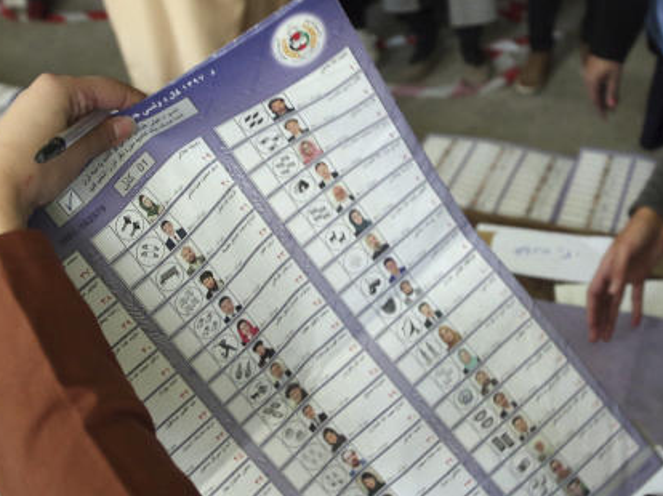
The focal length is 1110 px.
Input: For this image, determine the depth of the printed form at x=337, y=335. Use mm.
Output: 963 millimeters
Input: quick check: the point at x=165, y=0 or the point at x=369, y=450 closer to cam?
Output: the point at x=369, y=450
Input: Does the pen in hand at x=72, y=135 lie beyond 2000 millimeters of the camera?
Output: no
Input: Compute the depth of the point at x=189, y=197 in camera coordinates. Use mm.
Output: 916 millimeters
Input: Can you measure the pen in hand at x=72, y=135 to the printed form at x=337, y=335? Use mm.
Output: 282 millimeters
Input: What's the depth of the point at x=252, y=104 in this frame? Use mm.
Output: 912 millimeters
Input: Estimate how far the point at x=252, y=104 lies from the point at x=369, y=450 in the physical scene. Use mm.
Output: 325 millimeters
